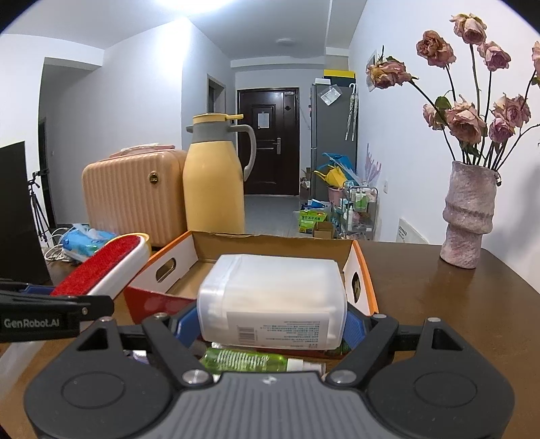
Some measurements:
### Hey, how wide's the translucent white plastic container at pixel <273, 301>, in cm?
7.4

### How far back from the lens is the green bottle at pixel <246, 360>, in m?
0.239

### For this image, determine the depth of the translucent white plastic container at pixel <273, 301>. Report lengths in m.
0.119

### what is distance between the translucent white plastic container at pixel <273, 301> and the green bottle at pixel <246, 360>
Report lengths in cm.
15.3

